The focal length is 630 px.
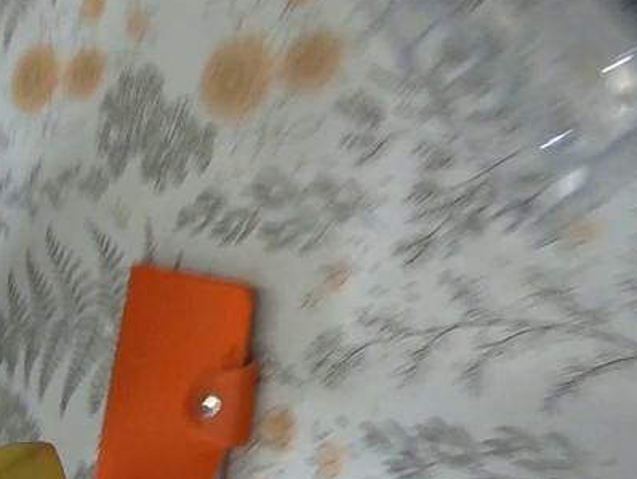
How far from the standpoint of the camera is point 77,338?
335mm

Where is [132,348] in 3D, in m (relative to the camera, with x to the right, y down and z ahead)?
(-0.085, 0.050, 0.295)

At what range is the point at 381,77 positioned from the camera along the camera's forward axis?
263mm

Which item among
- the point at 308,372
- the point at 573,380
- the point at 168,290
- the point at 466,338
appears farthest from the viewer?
the point at 168,290

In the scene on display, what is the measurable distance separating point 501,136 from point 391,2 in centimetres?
8.0

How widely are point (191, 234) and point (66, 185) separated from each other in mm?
95

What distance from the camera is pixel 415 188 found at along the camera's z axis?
250 millimetres

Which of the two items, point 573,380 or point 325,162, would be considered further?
point 325,162

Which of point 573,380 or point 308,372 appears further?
point 308,372

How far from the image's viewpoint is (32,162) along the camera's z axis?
1.211ft

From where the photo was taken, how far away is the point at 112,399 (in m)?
0.296

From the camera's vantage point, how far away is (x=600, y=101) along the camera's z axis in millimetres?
217

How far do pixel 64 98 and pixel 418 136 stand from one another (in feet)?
0.712

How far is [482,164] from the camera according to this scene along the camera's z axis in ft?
0.778

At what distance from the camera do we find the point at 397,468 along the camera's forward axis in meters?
0.240

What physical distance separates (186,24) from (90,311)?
0.155 meters

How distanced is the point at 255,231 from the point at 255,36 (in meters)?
0.094

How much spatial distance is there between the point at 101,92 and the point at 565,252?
258mm

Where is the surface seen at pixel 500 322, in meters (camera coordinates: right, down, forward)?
(0.067, 0.031, 0.227)

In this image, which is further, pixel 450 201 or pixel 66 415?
pixel 66 415

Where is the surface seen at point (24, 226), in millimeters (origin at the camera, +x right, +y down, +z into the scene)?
(-165, -7, 366)

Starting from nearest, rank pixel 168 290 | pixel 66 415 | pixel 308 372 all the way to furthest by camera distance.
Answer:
1. pixel 308 372
2. pixel 168 290
3. pixel 66 415

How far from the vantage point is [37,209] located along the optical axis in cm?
36.3
